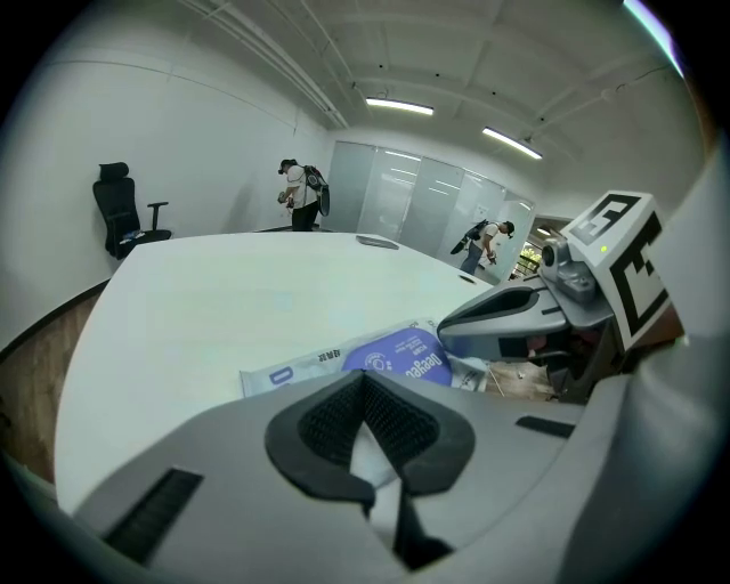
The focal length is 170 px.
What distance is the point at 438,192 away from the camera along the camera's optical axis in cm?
353.2

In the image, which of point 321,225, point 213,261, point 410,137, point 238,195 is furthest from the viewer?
point 321,225

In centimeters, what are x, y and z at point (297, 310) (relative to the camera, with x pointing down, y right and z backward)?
(2.6, -7.7, -19.6)

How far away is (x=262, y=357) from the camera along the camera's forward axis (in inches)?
5.06

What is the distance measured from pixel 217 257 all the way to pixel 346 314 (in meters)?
0.266

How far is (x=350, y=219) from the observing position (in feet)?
14.001

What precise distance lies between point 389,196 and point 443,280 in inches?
160.15

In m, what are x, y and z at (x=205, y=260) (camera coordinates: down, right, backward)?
(-0.049, -0.273, -0.238)

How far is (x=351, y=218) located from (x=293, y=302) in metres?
4.437

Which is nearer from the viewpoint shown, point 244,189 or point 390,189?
point 244,189

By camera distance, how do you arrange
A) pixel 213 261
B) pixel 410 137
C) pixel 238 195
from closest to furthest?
pixel 213 261 → pixel 238 195 → pixel 410 137

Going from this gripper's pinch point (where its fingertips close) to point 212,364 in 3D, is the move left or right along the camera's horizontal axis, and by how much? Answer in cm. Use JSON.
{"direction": "left", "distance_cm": 12.8}

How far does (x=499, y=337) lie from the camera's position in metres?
0.098

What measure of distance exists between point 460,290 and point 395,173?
13.832 ft

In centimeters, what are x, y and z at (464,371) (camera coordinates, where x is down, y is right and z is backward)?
(7.5, 9.2, -13.3)

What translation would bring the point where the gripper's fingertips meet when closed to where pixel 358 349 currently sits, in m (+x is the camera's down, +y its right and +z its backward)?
(-0.005, -0.011, -0.023)

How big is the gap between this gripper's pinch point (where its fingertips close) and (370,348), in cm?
2.6

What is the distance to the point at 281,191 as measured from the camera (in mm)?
2827

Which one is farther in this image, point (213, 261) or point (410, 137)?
point (410, 137)

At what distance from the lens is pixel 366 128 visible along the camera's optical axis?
3.226 metres

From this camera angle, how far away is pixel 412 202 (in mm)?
3769

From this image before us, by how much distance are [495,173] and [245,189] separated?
514.7 centimetres

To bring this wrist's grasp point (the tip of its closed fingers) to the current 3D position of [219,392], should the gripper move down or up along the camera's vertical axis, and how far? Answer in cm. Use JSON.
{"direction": "down", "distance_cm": 2.1}

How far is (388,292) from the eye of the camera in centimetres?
29.4

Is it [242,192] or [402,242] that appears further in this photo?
[402,242]

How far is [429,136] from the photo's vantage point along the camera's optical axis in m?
3.034

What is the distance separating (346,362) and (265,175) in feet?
10.933
